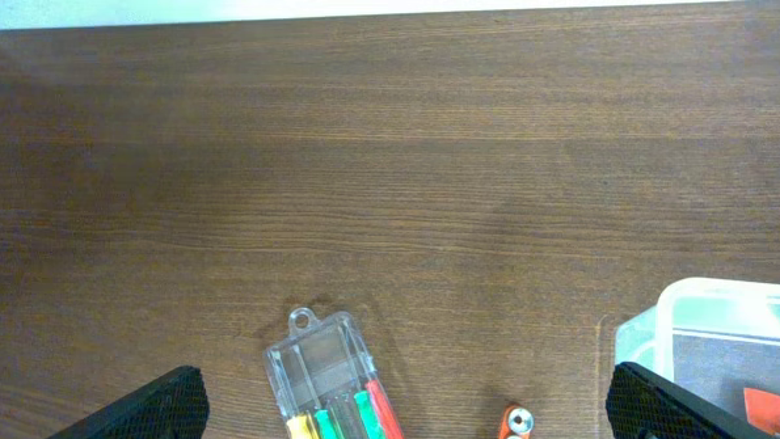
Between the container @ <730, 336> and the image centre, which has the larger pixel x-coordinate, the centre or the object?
the object
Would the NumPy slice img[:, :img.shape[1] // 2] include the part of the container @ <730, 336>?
no
